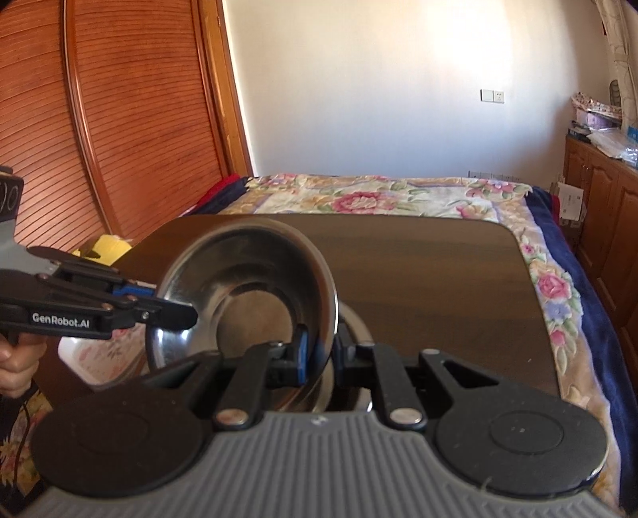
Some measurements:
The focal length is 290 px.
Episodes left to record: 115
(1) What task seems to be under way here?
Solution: Handling or stacking metal bowls
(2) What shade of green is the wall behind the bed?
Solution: It isn't green; it's white.
(3) Camera distance of the spot at (410, 75)?
Solution: 5.5 feet from the camera.
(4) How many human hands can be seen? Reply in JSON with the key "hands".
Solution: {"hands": 1}
(5) The slatted wooden door @ (120, 120) — depth?
Solution: It's about 2.7 feet away.
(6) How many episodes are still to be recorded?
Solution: 115 episodes
